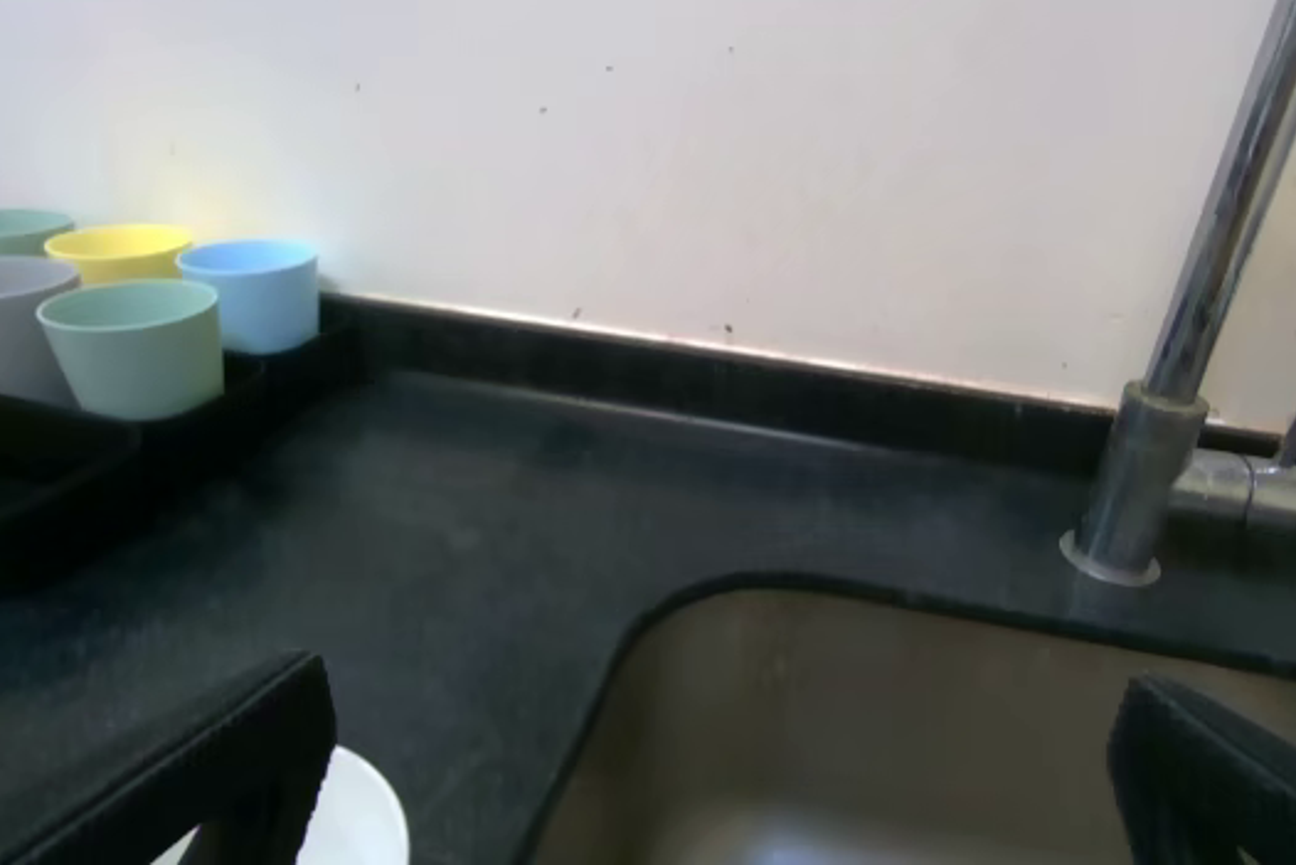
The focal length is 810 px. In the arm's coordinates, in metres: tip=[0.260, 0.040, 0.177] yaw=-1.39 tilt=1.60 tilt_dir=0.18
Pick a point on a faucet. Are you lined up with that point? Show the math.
Faucet: pixel (1159, 474)
Spot straight below the gripper: below the image
Gap right in the image ≈ 0.202 m
Gap up in the image ≈ 0.254 m
Image right, in the arm's axes = (cos(yaw), sin(yaw)) = (cos(-1.39), sin(-1.39)) = (0.180, -0.984)
Image up, in the arm's axes = (-sin(yaw), cos(yaw)) = (0.984, 0.180)
Move = gap right * image right + gap up * image up = 0.202 * (0.180, -0.984) + 0.254 * (0.984, 0.180) = (0.286, -0.153) m
Target = tip + move = (0.260, 0.040) + (0.286, -0.153) = (0.546, -0.113) m
Length of the move = sqrt(0.286^2 + (-0.153)^2) = 0.324 m
Lined up (within 0.02 m)? 0.324 >= 0.02, so no
